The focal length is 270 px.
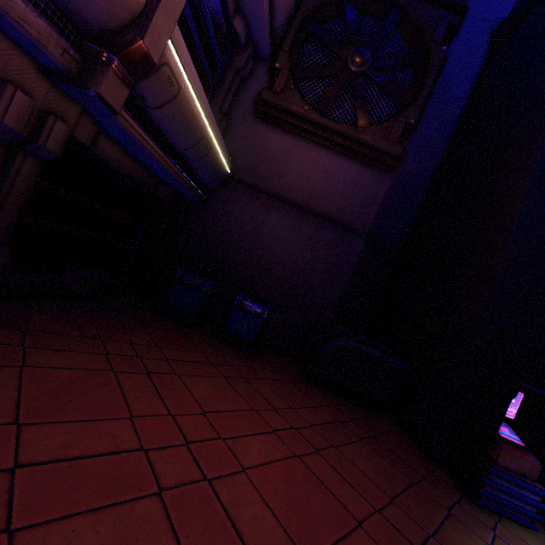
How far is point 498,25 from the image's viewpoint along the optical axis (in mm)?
10086

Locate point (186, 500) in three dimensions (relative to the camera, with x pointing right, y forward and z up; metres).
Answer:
(-0.67, 2.15, -1.79)

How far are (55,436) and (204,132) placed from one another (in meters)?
5.25

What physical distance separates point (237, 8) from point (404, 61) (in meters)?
4.55

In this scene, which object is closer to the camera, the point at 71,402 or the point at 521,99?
the point at 71,402

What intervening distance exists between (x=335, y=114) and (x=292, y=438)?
7770 mm

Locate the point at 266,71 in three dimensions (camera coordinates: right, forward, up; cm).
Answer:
(-19, 807, 596)

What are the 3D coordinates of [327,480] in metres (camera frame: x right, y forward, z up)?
(0.63, 3.12, -2.38)

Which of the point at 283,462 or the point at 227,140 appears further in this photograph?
the point at 227,140

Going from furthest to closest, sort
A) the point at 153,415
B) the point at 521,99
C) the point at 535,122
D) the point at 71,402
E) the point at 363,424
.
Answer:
the point at 521,99
the point at 535,122
the point at 363,424
the point at 153,415
the point at 71,402

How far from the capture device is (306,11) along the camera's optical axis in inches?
281

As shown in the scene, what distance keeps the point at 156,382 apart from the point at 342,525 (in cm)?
258

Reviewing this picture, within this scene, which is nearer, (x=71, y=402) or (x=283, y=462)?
(x=71, y=402)

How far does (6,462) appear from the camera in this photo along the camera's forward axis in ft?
6.07

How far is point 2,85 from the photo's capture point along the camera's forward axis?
8.77ft

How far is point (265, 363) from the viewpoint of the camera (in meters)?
6.27

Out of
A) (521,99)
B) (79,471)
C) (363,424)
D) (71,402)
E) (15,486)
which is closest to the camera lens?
(15,486)

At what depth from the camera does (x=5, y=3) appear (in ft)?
7.31

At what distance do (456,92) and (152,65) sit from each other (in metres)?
10.3

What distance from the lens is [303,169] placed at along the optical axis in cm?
796

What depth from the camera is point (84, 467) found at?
80.6 inches

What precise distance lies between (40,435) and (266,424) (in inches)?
98.3

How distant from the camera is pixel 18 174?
3.25 metres
